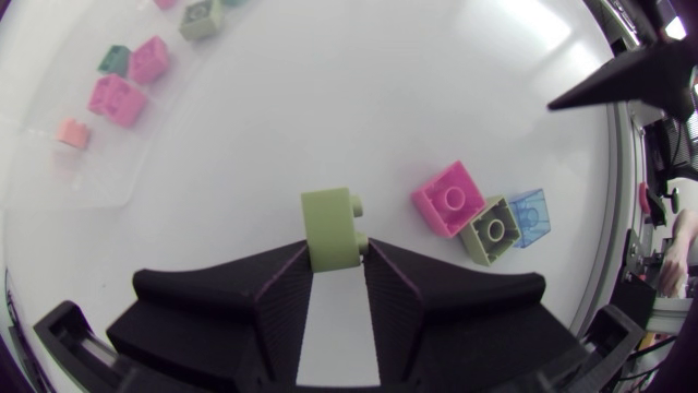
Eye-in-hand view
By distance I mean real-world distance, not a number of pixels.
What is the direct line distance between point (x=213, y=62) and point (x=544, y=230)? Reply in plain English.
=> Measured in 3D, the distance from point (x=213, y=62) to point (x=544, y=230) is 0.272 m.
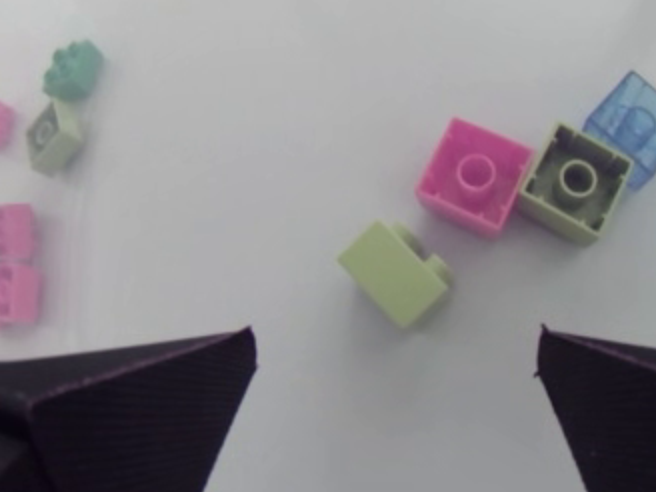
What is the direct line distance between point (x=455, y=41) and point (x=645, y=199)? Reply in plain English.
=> Measured in 3D, the distance from point (x=455, y=41) to point (x=645, y=199) is 0.106 m.
